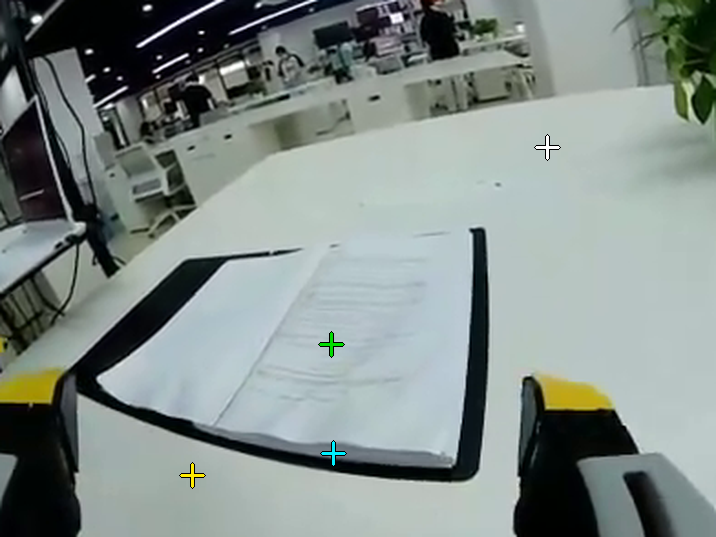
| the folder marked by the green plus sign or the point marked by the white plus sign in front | folder marked by the green plus sign |
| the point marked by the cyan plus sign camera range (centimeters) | 24.7 |
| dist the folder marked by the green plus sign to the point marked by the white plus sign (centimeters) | 55.4 |
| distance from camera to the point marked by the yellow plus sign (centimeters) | 25.0 |
